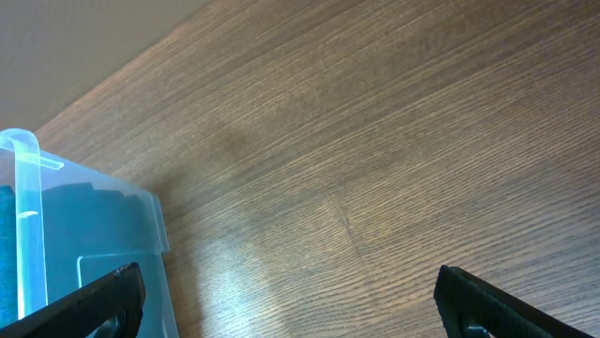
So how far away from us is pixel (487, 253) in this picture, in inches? Roughly 8.5 in.
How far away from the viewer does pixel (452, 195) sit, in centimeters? Roughly 23.2 cm.
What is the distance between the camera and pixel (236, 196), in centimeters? Roughly 29.2 cm.
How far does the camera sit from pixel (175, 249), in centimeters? Roughly 29.9 cm.
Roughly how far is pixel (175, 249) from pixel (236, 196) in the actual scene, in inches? Roughly 3.2 in.
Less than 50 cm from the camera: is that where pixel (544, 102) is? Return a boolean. True
